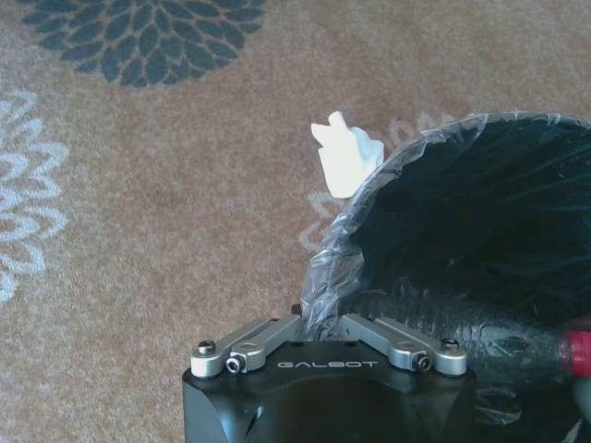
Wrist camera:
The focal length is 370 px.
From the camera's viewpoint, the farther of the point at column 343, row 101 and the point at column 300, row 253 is the point at column 343, row 101.
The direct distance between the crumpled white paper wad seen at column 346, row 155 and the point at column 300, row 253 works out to 14.4 cm.
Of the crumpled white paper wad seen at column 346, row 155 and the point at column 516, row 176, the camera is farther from the crumpled white paper wad seen at column 346, row 155.
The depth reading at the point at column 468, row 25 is 63.3 cm.
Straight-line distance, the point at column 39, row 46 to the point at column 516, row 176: 63.8 cm.
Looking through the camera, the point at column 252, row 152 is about 51.8 cm away.
